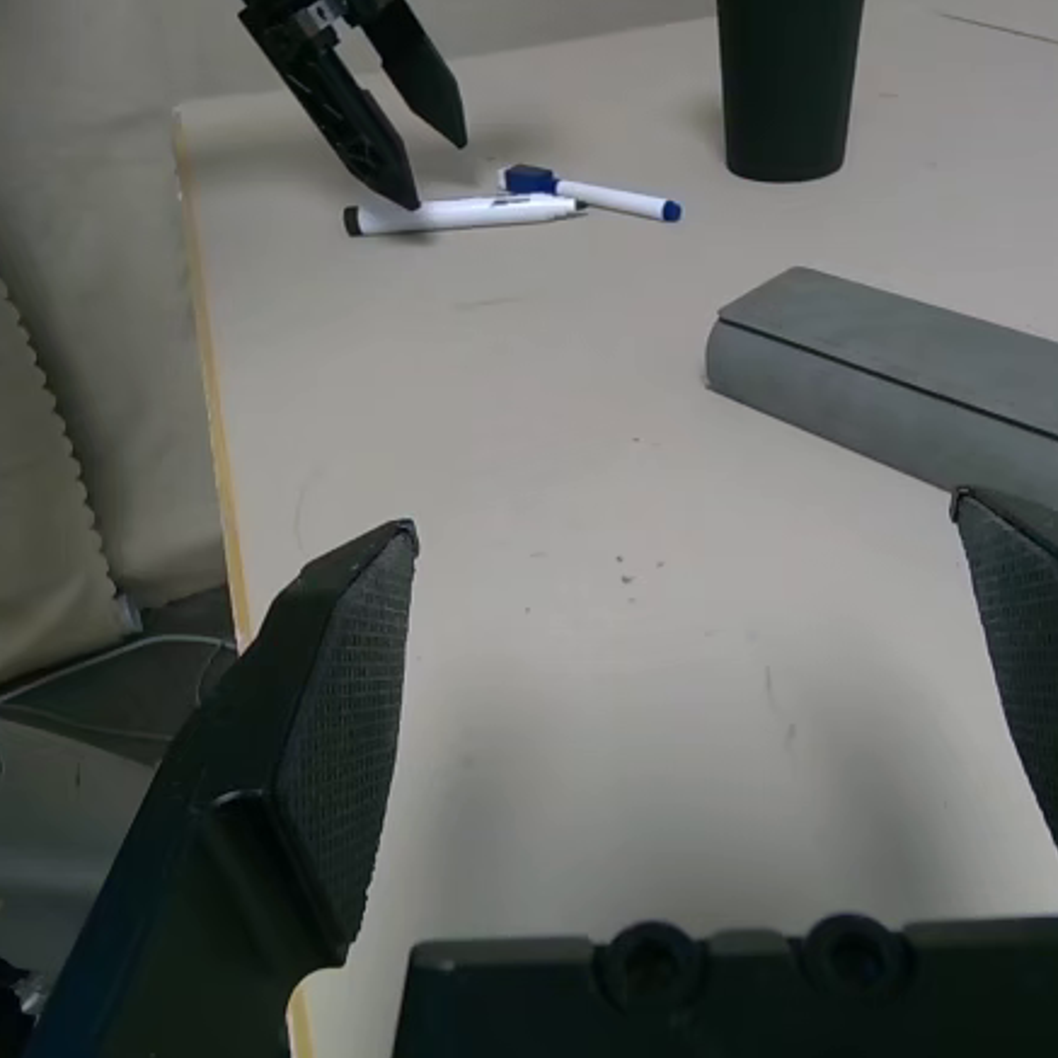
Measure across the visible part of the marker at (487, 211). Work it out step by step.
Real span: about 10.5 cm
Edge pixels: (344, 222), (578, 205)
Apparent span = sqrt((578 - 344)^2 + (222 - 205)^2) = 235 px
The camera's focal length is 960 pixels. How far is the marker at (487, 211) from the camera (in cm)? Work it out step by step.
Depth = focal length * real span / apparent span = 960 * 10.5 / 235 = 42.9 cm
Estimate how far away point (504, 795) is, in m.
0.194
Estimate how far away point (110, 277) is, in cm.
101.7
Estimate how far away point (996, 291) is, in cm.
35.2
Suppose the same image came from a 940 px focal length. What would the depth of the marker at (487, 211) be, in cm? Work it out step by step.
Depth = focal length * real span / apparent span = 940 * 10.5 / 235 = 42.0 cm
